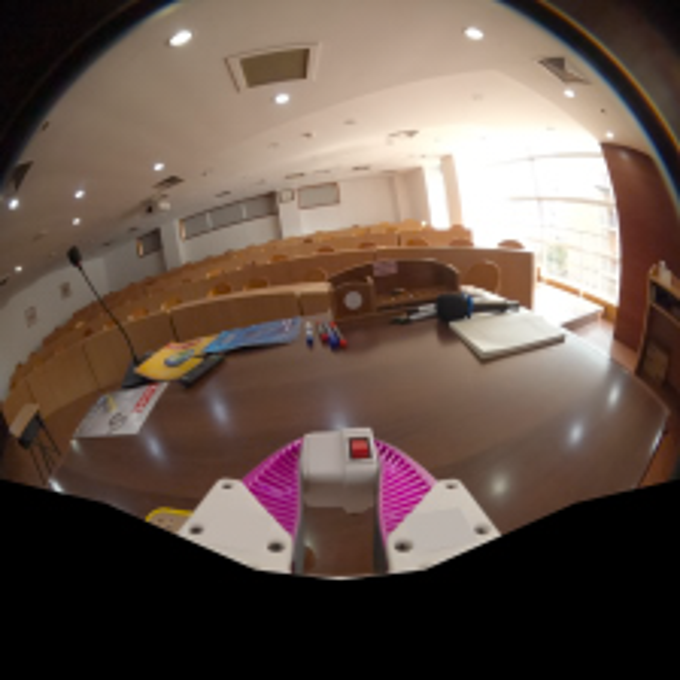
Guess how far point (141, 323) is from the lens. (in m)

2.488 meters

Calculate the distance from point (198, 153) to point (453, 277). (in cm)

299.0 centimeters

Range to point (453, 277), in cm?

76.5 centimeters

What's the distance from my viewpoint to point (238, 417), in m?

0.413 meters

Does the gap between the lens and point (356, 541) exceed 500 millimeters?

no

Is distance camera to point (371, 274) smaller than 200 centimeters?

yes

